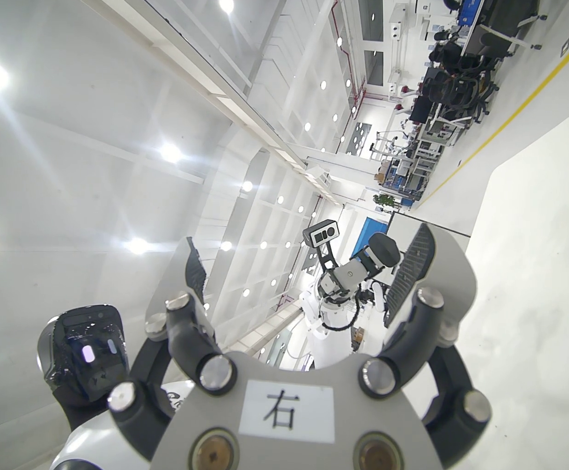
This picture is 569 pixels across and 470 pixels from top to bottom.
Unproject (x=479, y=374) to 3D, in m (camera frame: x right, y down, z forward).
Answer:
(0.355, 0.255, 0.373)

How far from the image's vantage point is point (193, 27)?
2990 mm

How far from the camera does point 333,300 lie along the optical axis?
1.471ft

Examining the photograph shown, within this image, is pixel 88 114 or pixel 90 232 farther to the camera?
pixel 90 232

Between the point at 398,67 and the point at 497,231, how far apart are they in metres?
8.307

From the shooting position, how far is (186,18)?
113.00 inches

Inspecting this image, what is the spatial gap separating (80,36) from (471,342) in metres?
4.067

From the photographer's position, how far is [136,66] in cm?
268.6

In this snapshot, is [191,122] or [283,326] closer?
[191,122]

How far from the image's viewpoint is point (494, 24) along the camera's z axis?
6.093 feet

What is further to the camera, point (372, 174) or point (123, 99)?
point (372, 174)

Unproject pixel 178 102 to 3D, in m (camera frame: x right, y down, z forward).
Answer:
(-1.646, -2.083, 3.278)

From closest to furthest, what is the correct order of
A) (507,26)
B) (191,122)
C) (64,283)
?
(507,26), (64,283), (191,122)

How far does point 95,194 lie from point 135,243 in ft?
3.178

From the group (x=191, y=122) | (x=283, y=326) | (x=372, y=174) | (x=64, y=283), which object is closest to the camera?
(x=64, y=283)

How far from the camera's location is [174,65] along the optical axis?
2849 mm

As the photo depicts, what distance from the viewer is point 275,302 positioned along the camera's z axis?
733.1 cm

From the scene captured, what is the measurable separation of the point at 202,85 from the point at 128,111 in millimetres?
1148

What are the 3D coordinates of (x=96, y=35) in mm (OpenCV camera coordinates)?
(-2239, -2346, 2234)

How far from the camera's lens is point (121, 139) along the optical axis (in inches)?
113.10

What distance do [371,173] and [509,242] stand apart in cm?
550.9

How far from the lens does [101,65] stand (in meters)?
2.412

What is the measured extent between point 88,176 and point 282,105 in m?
3.944
